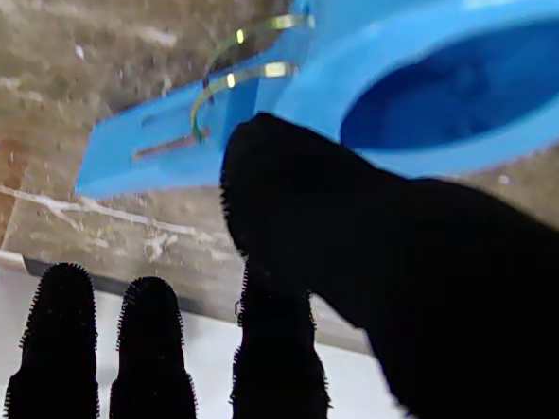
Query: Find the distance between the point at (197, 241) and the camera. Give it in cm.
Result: 31.3
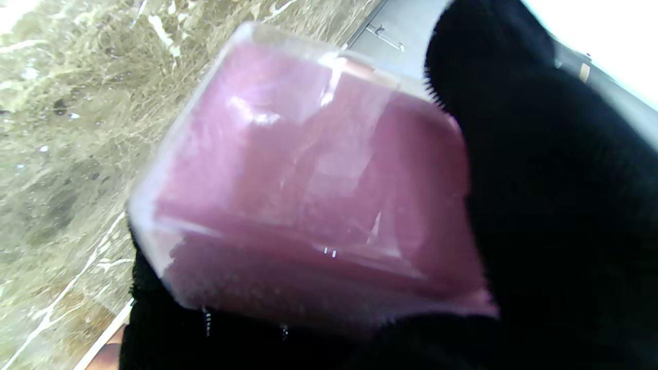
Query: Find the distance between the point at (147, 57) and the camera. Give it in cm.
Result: 18.0
